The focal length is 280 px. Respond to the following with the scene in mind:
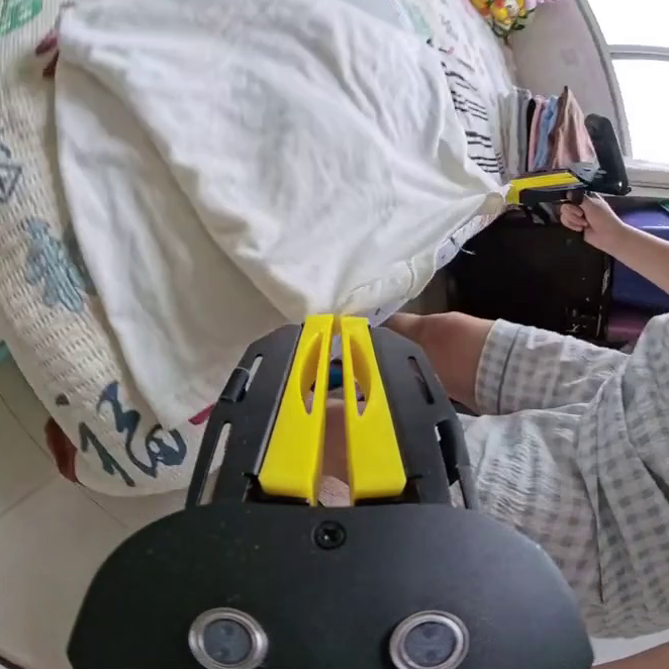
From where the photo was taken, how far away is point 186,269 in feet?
0.542

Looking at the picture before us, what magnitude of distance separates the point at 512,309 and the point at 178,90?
1260 mm

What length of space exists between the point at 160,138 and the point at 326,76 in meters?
0.176

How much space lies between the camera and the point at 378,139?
0.817ft

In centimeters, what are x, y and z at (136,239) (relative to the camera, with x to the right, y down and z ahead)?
(-12.2, -5.6, 14.3)

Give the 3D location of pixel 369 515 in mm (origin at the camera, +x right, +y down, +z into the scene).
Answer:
(7, 37, 52)

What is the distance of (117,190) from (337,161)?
0.586ft

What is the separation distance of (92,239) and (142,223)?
3.4 centimetres

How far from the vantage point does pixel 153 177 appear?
13.9cm

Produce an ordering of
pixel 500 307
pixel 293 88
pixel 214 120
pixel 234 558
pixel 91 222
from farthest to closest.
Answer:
pixel 500 307 → pixel 293 88 → pixel 214 120 → pixel 91 222 → pixel 234 558

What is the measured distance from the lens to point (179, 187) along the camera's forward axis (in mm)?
151

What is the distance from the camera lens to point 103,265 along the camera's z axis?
5.26 inches

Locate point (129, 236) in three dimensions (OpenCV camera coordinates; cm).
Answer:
(-12.6, -5.7, 14.0)

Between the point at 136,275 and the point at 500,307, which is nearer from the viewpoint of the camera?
the point at 136,275

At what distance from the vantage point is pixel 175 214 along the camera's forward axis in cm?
15.4

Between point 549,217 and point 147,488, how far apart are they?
1.117 meters

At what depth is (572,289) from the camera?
845mm

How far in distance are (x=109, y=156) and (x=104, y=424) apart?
0.175 meters

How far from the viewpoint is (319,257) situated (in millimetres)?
224

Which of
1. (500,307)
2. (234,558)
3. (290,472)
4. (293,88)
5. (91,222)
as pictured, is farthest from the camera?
(500,307)

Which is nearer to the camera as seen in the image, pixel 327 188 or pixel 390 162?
pixel 327 188

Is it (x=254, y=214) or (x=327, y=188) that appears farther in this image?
(x=327, y=188)

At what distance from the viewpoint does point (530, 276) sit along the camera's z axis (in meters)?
0.942
